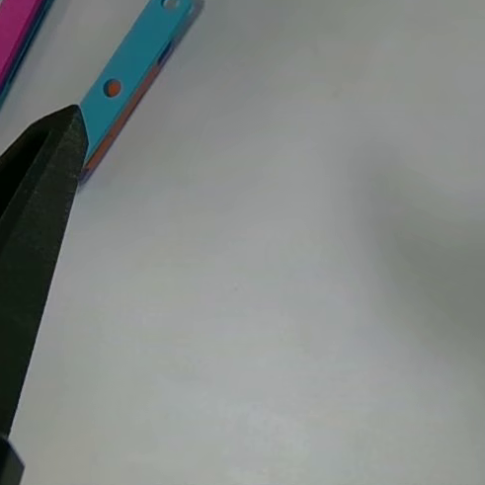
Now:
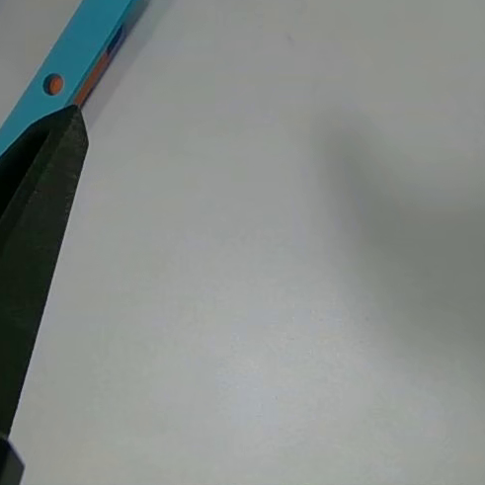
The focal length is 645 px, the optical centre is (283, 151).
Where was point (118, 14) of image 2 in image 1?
[169, 29]
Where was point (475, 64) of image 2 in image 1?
[473, 74]
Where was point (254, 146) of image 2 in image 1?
[286, 142]
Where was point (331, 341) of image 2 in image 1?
[353, 304]
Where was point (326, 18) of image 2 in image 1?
[347, 35]
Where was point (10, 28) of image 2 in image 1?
[71, 41]
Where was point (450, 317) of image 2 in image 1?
[454, 282]
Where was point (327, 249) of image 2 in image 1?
[349, 227]
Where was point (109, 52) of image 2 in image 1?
[159, 63]
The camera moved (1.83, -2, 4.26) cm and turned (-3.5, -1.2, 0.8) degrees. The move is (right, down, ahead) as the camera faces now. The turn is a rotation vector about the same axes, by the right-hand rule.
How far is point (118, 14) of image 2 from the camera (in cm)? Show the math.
In image 1: (169, 29)
Lens distortion: small
Without the rotation = (169, 29) rotated by (3.5, 1.2, -0.8) degrees = (179, -10)
Disparity in x = 179 - 118 = 61 px
Pixels from centre = 179 - 283 = -104 px
Depth = (focal length * move right - pixels from centre * move ahead) / disparity = (645 * 1.83 - (-104) * 4.26) / 61 = (1180.35 - (-443.04)) / 61 = 1623.39 / 61 = 26.6 cm
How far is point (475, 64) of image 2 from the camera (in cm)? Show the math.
In image 1: (473, 74)
Lens distortion: small
Without the rotation = (473, 74) rotated by (3.5, 1.2, -0.8) degrees = (488, 30)
Disparity in y = 30 - 64 = -34 px
Pixels from centre = 30 - 151 = -121 px
Depth = (focal length * move down - pixels from centre * move ahead) / disparity = (645 * (-2) - (-121) * 4.26) / (-34) = (-1290 - (-515.46)) / (-34) = -774.54 / (-34) = 22.8 cm
